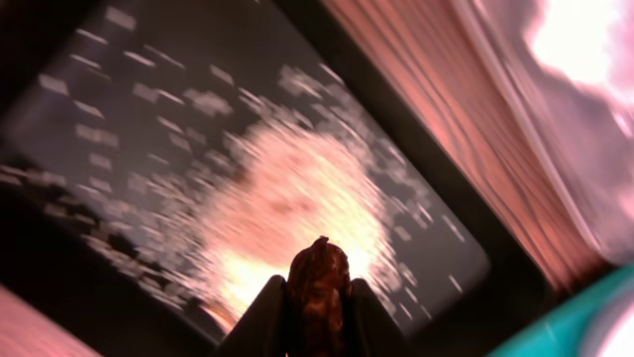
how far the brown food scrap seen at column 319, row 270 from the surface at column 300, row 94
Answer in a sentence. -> The brown food scrap seen at column 319, row 270 and the surface at column 300, row 94 are 4.3 inches apart.
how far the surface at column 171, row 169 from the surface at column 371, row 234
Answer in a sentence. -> The surface at column 171, row 169 and the surface at column 371, row 234 are 4.6 inches apart.
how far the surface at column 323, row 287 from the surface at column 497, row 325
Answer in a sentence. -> The surface at column 323, row 287 and the surface at column 497, row 325 are 7.7 inches apart.
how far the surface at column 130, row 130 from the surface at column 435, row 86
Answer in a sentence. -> The surface at column 130, row 130 and the surface at column 435, row 86 are 6.4 inches apart.
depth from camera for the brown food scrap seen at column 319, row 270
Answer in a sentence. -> The camera is separated from the brown food scrap seen at column 319, row 270 by 3.2 inches.
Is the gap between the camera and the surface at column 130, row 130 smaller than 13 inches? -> Yes.
